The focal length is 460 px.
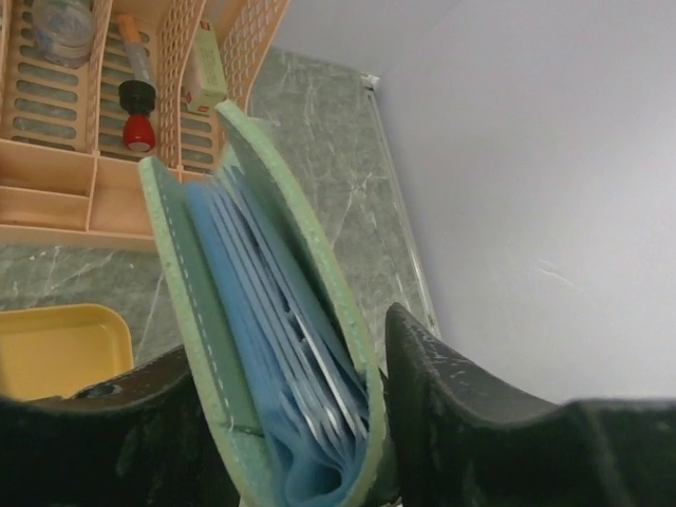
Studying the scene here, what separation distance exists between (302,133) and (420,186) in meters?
0.237

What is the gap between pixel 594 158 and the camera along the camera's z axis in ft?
1.904

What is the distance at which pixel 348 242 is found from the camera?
2.300 ft

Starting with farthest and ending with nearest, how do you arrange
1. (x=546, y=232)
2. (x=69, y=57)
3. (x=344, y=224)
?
1. (x=344, y=224)
2. (x=546, y=232)
3. (x=69, y=57)

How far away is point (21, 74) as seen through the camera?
1.656 feet

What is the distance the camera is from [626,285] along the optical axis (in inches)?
21.93

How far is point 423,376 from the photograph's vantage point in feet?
0.281

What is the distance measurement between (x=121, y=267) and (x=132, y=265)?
0.011m

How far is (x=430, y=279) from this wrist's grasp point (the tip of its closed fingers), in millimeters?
680

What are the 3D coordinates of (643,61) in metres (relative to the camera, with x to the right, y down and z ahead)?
(0.361, -0.227, 0.530)

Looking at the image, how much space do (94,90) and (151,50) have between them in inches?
5.87

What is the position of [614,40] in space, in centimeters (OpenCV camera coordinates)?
(34.1, -26.3, 55.4)

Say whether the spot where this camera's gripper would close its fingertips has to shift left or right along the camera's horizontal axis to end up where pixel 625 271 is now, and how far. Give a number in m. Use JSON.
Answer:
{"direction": "right", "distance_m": 0.361}

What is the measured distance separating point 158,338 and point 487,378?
0.478 metres

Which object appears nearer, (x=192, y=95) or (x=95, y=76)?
(x=95, y=76)

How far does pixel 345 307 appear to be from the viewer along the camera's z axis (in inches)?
2.79

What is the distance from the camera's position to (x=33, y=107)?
502mm

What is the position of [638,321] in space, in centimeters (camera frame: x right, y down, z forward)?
(36.7, 8.3, 54.7)

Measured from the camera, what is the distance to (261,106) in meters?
0.692

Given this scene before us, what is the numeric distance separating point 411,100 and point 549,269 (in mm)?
393

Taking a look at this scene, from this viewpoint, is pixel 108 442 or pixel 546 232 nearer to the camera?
pixel 108 442

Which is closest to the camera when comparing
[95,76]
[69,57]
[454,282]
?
[95,76]

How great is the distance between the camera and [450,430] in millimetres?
63

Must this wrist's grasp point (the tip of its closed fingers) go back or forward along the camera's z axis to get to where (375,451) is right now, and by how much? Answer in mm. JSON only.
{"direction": "back", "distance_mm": 76}

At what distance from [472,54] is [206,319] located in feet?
2.490

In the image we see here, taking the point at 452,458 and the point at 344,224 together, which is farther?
the point at 344,224

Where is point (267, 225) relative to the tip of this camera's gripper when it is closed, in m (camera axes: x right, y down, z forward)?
(-0.009, -0.023, -0.066)
